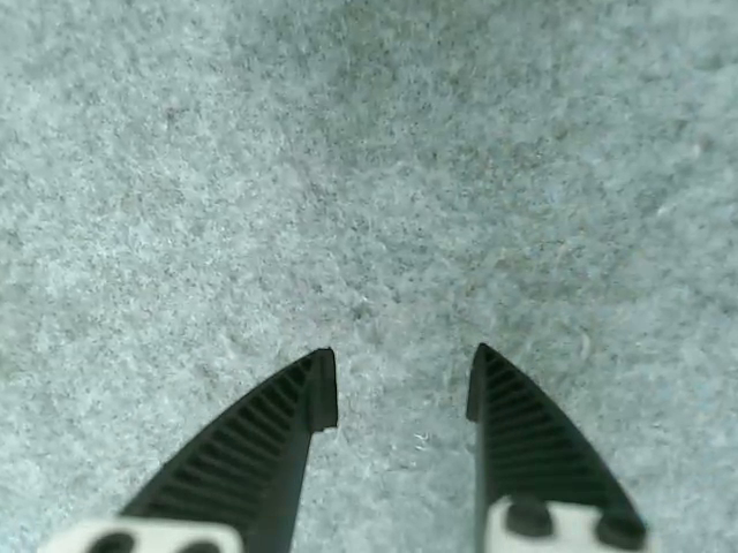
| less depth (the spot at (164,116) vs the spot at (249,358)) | The spot at (164,116) |
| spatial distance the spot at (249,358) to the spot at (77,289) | 65 mm |
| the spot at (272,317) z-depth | 189 mm |
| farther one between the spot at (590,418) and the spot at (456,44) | The spot at (590,418) |
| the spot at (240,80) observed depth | 160 mm |
